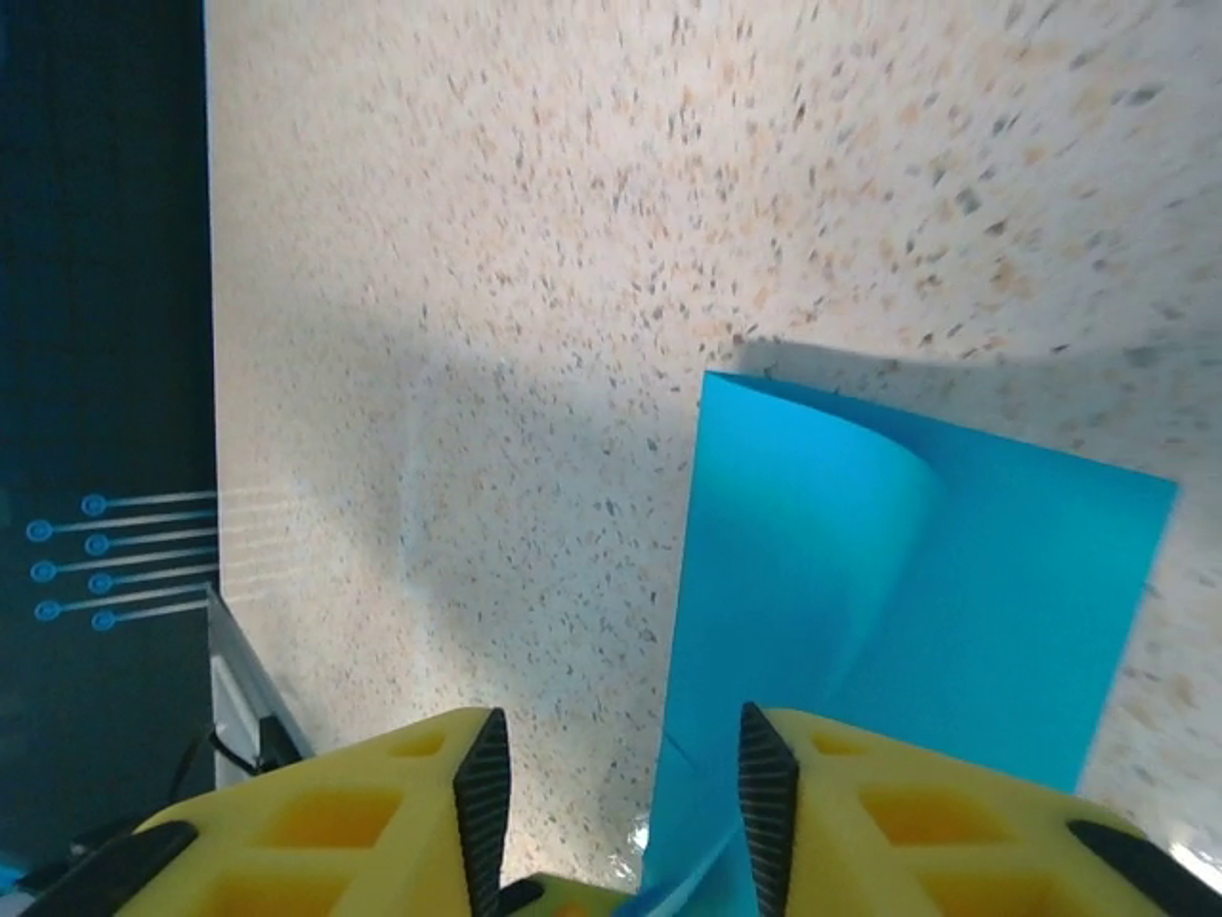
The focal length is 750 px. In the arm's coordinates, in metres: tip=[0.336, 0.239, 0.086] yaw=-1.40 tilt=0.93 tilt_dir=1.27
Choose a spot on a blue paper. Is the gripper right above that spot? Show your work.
Blue paper: pixel (923, 581)
Spot straight below the gripper: (940, 621)
Gap right in the picture ~ -0.004 m
Gap up in the picture ~ 0.007 m
Picture right, in the arm's axes = (cos(yaw), sin(yaw)) = (cos(-1.40), sin(-1.40)) = (0.170, -0.985)
Picture up, in the arm's axes = (-sin(yaw), cos(yaw)) = (0.985, 0.170)
Move = gap right * picture right + gap up * picture up = -0.004 * (0.170, -0.985) + 0.007 * (0.985, 0.170) = (0.006, 0.005) m
New position = tip + move = (0.336, 0.239) + (0.006, 0.005) = (0.342, 0.244) m
Length of the move = sqrt(0.006**2 + 0.005**2) = 0.008 m
Lined up (within 0.02 m)? 0.008 < 0.02, so yes
